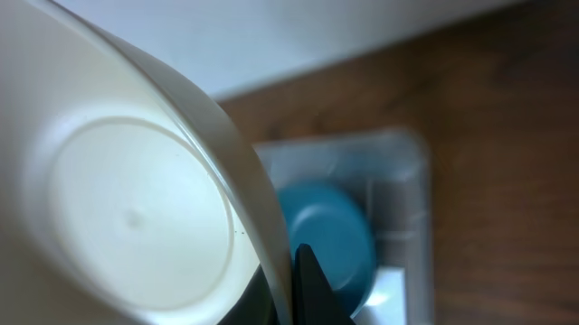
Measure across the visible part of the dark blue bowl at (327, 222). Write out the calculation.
True size ≈ 15.2 cm
Edge pixels: (282, 189), (373, 280)
Apparent size = √((373 − 282)² + (280 − 189)²) = 129 px
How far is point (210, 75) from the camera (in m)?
0.49
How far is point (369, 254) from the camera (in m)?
0.35
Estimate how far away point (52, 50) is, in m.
0.11
